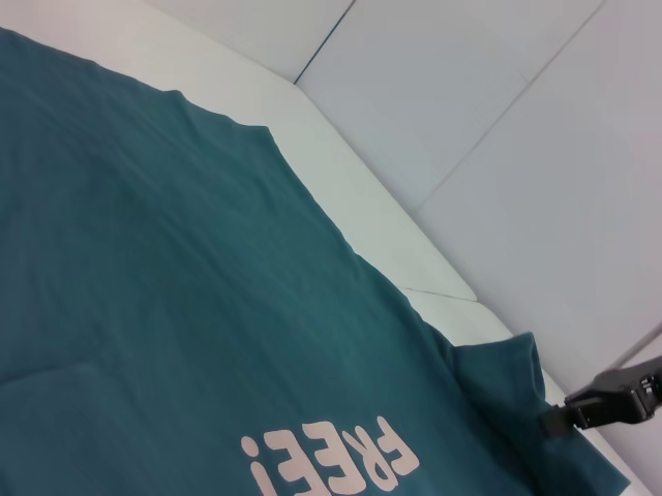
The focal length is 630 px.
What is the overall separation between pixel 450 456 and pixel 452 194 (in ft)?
1.82

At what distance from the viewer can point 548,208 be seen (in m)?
0.90

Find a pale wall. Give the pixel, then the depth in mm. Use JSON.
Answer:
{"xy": [495, 125], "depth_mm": 960}

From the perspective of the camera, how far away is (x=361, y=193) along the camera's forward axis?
37.80 inches

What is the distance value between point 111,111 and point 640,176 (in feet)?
2.15

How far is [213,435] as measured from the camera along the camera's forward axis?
359 millimetres

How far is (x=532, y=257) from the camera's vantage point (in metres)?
0.92

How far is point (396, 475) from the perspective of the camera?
1.481ft

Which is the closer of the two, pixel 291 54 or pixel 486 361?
pixel 486 361

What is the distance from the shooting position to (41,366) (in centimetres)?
31.6

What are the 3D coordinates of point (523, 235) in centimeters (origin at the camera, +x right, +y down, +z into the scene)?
(29.2, -2.5, 92.5)

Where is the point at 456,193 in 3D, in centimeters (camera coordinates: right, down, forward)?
(20.9, -9.2, 99.8)

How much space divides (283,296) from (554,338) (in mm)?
507

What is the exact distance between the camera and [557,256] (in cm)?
89.3

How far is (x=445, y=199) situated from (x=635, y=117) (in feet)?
0.96

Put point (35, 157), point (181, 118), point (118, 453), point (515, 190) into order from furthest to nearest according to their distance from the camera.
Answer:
point (515, 190) > point (181, 118) > point (35, 157) > point (118, 453)

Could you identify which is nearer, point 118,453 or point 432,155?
point 118,453

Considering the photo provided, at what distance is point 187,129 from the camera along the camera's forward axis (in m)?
0.67
